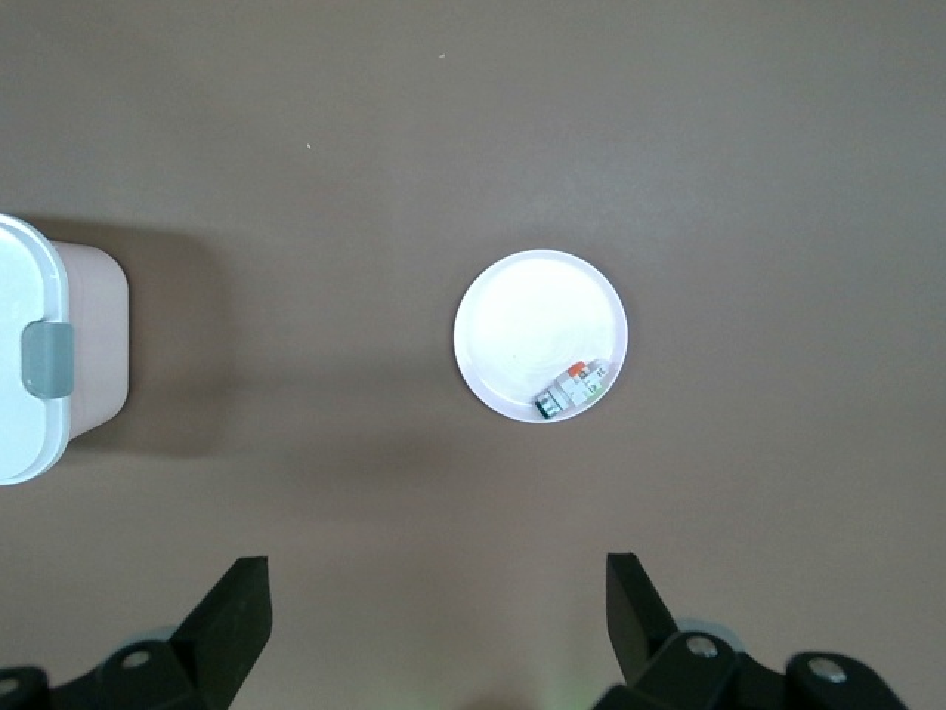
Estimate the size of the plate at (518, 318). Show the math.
Real size ≈ 18.6 cm
Edge pixels: (453, 336), (627, 336)
Apparent size = 627 − 453 = 174 px
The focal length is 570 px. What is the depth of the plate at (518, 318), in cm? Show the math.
Distance = focal length × real size / apparent size = 570 × 18.6 / 174 = 60.9 cm
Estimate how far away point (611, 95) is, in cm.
58.9
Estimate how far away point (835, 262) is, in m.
0.60
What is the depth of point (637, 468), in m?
0.64
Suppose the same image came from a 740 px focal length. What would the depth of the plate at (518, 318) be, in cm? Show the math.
Distance = focal length × real size / apparent size = 740 × 18.6 / 174 = 79.1 cm
